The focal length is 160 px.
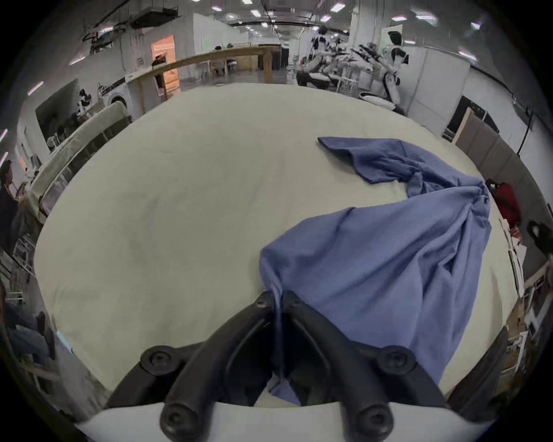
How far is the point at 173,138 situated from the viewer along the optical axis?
0.291 meters

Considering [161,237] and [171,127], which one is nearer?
[161,237]

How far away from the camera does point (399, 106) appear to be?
1537mm

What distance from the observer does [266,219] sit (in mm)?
170

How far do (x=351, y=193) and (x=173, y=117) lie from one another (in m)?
0.571

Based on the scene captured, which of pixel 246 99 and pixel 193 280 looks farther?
pixel 246 99

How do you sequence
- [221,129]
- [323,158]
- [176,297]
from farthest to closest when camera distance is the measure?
[221,129], [323,158], [176,297]

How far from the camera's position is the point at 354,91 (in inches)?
84.44

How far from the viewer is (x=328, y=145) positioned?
10.31 inches

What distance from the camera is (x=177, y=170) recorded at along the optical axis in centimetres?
21.8

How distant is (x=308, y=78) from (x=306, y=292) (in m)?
3.727

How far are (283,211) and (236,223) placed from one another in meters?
0.051

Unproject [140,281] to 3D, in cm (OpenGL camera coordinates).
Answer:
(-13.6, -6.0, -12.0)

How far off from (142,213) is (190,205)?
7.5cm

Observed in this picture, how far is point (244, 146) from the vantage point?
0.256 metres

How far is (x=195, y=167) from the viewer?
0.221 m

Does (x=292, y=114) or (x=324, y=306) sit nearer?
(x=324, y=306)

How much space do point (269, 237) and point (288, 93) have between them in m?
0.672

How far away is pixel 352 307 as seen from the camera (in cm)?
13.1

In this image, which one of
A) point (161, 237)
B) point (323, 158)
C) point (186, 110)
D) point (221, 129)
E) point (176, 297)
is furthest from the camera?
point (186, 110)

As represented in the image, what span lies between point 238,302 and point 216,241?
0.062m

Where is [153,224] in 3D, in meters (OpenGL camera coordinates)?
(-0.146, -0.003, -0.159)

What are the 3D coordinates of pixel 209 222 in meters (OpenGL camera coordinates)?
(-0.071, -0.001, -0.164)
